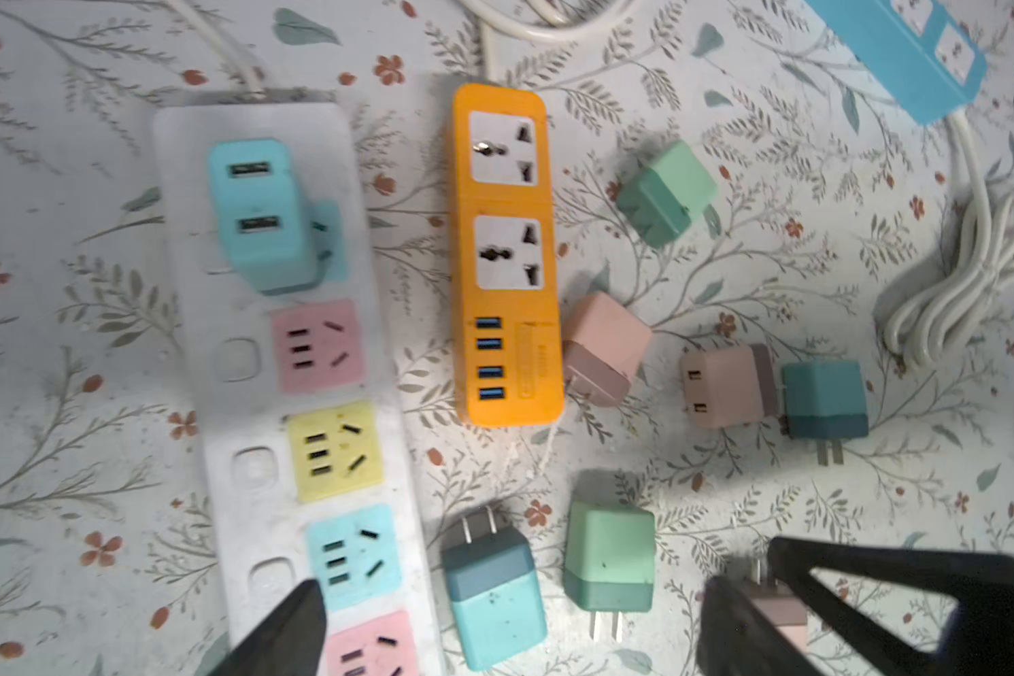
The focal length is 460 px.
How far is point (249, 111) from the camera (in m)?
0.196
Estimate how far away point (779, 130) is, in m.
0.326
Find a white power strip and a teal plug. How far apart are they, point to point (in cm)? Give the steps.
White power strip: pixel (264, 519), depth ≈ 18.3 cm
Teal plug: pixel (491, 576), depth ≈ 20.8 cm
Difference across the image ≈ 9.6 cm
Depth difference = 20.8 - 18.3 = 2.5 cm
Distance = √(difference across the image² + depth difference²) = √(9.6² + 2.5²) = 9.9 cm
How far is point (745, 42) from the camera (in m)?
0.325
